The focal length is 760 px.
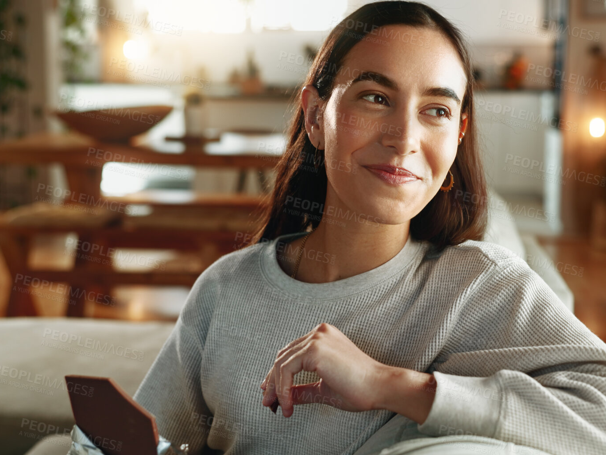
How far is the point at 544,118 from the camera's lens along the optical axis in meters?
6.87

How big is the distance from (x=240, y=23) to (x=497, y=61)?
2677 mm

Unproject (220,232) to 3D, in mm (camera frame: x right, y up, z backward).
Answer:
(-366, -22, -3407)

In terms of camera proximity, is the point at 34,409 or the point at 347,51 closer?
the point at 347,51

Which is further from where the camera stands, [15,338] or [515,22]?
[515,22]

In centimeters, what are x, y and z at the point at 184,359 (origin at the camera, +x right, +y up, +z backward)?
(-17, -19, -111)

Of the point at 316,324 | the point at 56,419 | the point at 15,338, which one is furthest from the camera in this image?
the point at 15,338

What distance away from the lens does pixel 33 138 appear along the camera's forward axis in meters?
3.84

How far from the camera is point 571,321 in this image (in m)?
0.87

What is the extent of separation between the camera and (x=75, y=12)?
6142 millimetres

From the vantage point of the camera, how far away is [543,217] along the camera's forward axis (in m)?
6.32

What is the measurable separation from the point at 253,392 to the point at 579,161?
5018mm

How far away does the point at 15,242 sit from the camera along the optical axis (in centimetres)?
355

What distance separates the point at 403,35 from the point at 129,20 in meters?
7.44

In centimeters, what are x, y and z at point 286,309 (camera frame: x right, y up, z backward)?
(-2, -11, -103)

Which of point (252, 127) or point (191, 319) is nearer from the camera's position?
point (191, 319)

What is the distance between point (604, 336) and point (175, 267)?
84.3 inches

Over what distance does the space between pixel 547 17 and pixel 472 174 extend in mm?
6806

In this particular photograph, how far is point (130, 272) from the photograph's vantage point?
3480 millimetres

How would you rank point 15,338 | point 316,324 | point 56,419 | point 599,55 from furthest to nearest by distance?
point 599,55 → point 15,338 → point 56,419 → point 316,324

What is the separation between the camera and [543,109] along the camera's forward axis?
6.92 meters

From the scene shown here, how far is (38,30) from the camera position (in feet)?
19.1

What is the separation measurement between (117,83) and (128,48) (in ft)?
1.20
